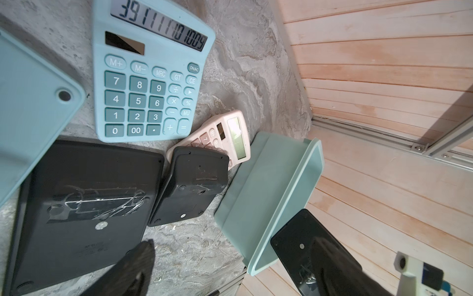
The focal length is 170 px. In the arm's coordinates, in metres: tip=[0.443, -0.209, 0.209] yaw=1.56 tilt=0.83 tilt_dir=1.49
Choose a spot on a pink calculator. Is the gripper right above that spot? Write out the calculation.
Pink calculator: pixel (222, 134)
Where the gripper would land: (121, 141)
Error right in the picture: about 0.143 m
Error up in the picture: about -0.030 m, ignoring height (the point only appears above the landing spot because of the viewpoint)
Picture right, in the arm's axes = (cos(yaw), sin(yaw)) = (cos(1.56), sin(1.56)) = (0.011, 1.000)
Picture up, in the arm's axes = (-sin(yaw), cos(yaw)) = (-1.000, 0.011)
Move = error right * picture right + error up * picture up = 0.143 * (0.011, 1.000) + (-0.030) * (-1.000, 0.011) = (0.032, 0.143) m
Goal = tip + move = (0.443, -0.209) + (0.032, 0.143) = (0.475, -0.066) m
Distance to move = sqrt(0.032^2 + 0.143^2) = 0.147 m
Lined up (within 0.02 m)? 0.147 >= 0.02, so no
